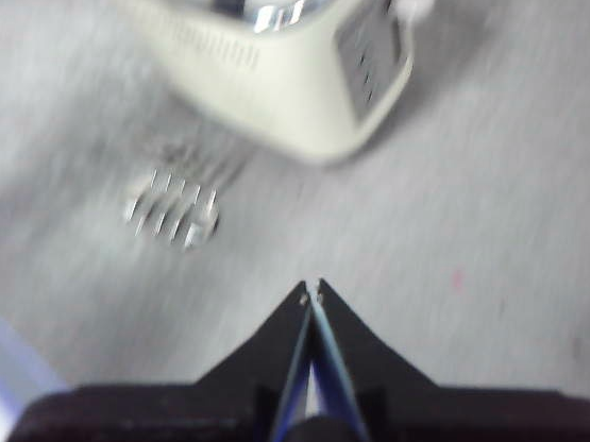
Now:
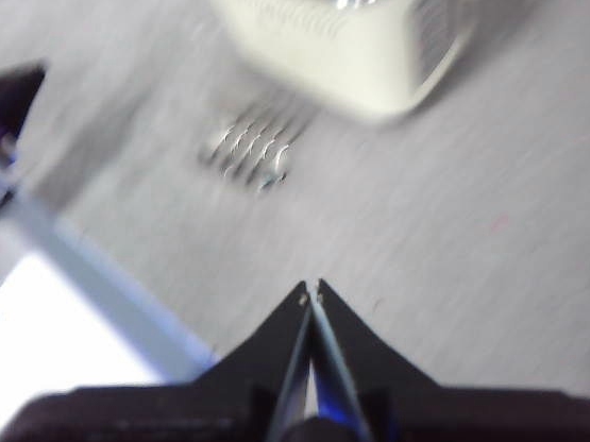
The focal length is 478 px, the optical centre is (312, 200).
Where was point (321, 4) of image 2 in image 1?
[239, 29]
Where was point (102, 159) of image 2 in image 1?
[12, 210]
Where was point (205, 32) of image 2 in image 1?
[136, 66]
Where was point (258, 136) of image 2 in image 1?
[188, 179]
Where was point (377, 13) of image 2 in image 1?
[303, 35]
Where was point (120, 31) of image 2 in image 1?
[45, 67]
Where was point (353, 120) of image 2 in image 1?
[295, 160]
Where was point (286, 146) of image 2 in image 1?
[218, 190]
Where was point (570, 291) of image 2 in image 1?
[545, 359]
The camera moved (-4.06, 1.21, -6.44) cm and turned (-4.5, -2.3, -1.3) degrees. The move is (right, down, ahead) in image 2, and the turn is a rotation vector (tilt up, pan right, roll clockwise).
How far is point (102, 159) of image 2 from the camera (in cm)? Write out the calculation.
Same point in image 1: (12, 210)
Lens distortion: small
Without the rotation = (12, 210) rotated by (4.5, 2.3, 1.3) degrees = (38, 166)
Disparity in x = 38 - 102 = -64 px
Pixels from centre = 38 - 312 = -274 px
Depth = (focal length * move right - pixels from centre * move ahead) / disparity = (478 * (-4.06) - (-274) * (-6.44)) / (-64) = (-1940.68 - 1764.56) / (-64) = -3705.24 / (-64) = 57.9 cm
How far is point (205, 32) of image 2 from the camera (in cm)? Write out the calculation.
Same point in image 1: (136, 66)
Lens distortion: small
Without the rotation = (136, 66) rotated by (4.5, 2.3, 1.3) degrees = (157, 23)
Disparity in x = 157 - 205 = -48 px
Pixels from centre = 157 - 312 = -155 px
Depth = (focal length * move right - pixels from centre * move ahead) / disparity = (478 * (-4.06) - (-155) * (-6.44)) / (-48) = (-1940.68 - 998.2) / (-48) = -2938.88 / (-48) = 61.2 cm
